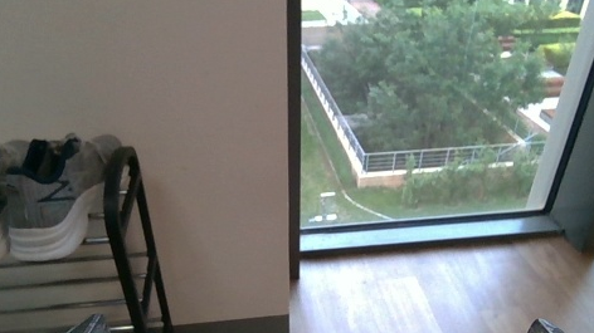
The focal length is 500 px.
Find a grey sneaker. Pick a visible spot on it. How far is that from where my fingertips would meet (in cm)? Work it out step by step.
Where the fingertips would meet: at (316, 332), depth ≈ 10.0 cm
Grey sneaker: at (57, 185), depth ≈ 55.6 cm
Forward = object depth − fingertip depth = 55.6 − 10.0 = 45.6 cm
Right of the fingertips ≈ -25.3 cm
Down from the fingertips ≈ -6.1 cm
Distance = √(forward² + right² + down²) = √(45.6² + (-25.3)² + (-6.1)²) = 52.5 cm
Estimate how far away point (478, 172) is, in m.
1.30
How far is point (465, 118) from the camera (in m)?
1.20
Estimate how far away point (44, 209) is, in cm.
55.6
